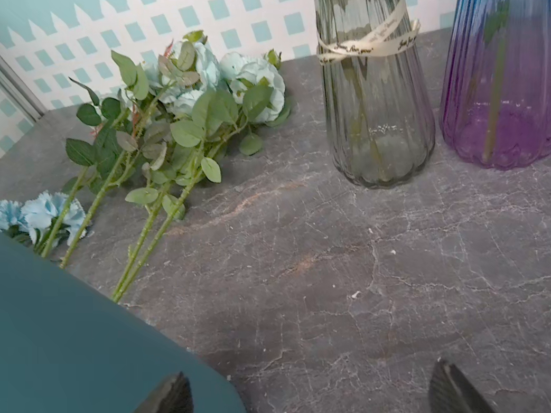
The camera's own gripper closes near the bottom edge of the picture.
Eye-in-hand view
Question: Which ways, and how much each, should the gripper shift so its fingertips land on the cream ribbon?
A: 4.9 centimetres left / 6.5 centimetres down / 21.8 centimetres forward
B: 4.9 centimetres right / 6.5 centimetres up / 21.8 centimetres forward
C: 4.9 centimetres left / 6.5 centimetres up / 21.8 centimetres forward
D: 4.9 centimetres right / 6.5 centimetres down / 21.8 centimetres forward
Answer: B

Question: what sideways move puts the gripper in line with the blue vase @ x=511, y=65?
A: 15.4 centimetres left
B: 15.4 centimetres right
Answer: B

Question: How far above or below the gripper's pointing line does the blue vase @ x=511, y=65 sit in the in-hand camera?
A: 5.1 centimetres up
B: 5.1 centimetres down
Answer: A

